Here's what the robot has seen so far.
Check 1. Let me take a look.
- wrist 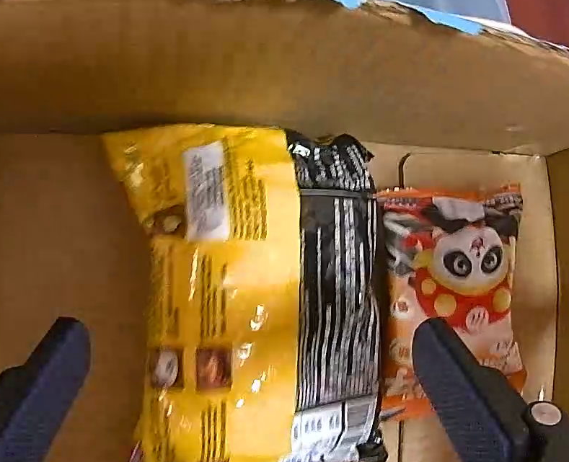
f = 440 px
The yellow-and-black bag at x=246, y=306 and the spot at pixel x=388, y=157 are 10 centimetres apart.
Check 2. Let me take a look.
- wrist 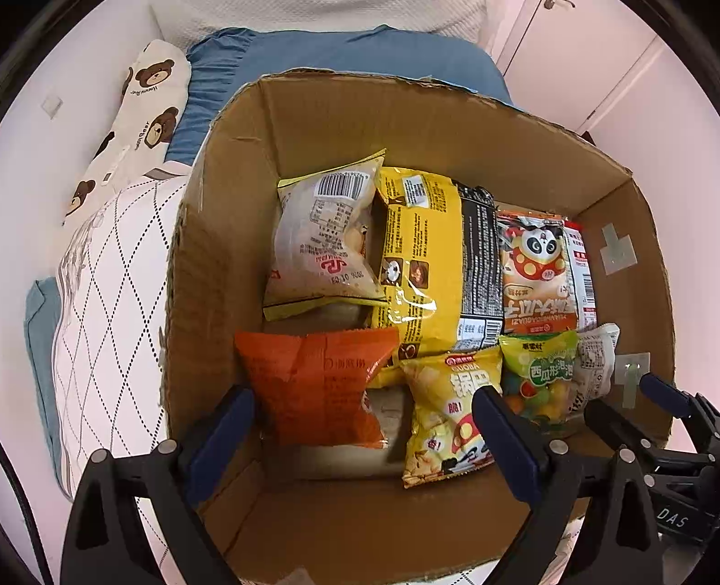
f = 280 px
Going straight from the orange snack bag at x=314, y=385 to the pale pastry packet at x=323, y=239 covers 8 centimetres.
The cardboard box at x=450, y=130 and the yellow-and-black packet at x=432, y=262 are 9 centimetres apart.
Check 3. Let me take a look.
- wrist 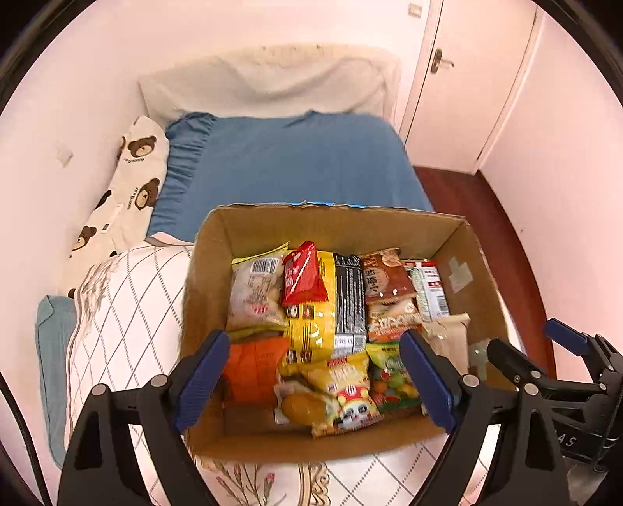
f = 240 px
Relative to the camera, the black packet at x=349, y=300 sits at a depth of 27 centimetres.
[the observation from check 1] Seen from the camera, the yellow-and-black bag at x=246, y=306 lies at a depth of 15 centimetres.
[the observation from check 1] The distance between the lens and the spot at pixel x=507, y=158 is 23 centimetres.
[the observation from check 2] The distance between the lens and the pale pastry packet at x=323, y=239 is 15 centimetres.
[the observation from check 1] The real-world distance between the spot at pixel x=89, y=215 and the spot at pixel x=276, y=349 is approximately 9 centimetres.
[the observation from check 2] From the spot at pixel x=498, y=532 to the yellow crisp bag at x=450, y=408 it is 8 centimetres.
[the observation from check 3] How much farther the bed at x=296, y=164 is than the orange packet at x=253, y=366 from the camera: 72 centimetres.
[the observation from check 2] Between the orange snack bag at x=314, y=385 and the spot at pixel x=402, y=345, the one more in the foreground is the orange snack bag at x=314, y=385.
